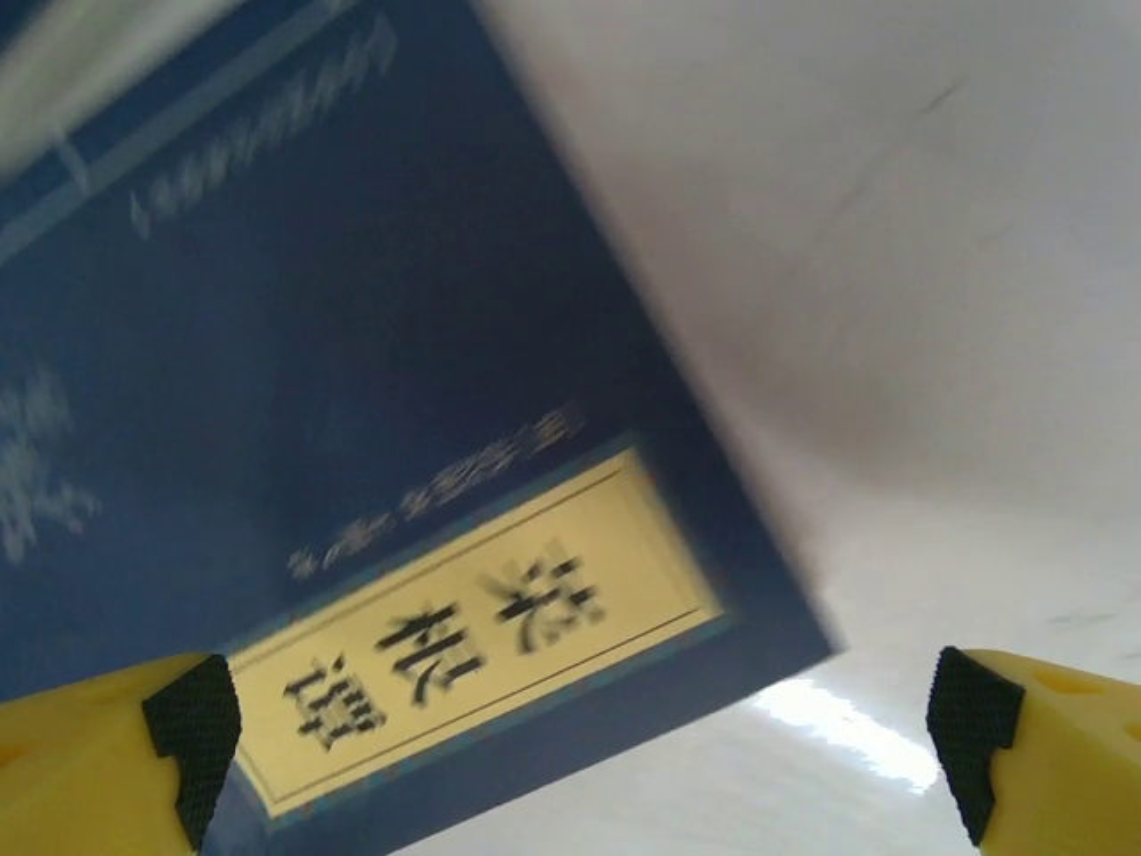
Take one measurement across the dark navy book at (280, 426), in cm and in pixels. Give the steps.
Physical size ≈ 13.3 cm
Edges: (104, 110), (491, 805)
Size in pixels = √((491 - 104)² + (805 - 110)²) = 795 px
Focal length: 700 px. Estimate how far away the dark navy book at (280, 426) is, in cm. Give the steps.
Distance from the camera = focal length · physical size / size in pixels = 700 · 13.3 / 795 = 11.7 cm
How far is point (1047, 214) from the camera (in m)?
0.106
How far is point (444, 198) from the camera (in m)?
0.106
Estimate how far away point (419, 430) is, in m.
0.114
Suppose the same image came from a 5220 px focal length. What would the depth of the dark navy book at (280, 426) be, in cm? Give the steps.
Distance from the camera = focal length · physical size / size in pixels = 5220 · 13.3 / 795 = 87.3 cm
